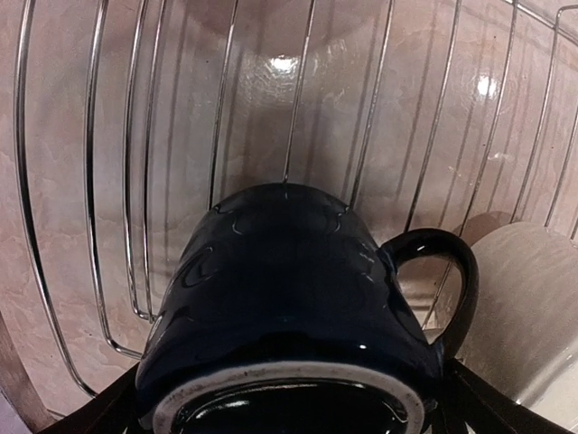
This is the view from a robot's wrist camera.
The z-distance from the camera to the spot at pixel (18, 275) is 0.180 m.
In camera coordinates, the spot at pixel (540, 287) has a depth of 0.090 m.
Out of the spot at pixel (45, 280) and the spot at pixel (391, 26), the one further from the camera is the spot at pixel (45, 280).
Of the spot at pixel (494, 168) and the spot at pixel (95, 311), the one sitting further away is the spot at pixel (95, 311).
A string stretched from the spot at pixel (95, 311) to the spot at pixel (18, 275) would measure 0.076 m.
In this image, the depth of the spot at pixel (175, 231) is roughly 0.167 m.
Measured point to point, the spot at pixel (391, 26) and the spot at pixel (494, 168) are 0.096 m apart.
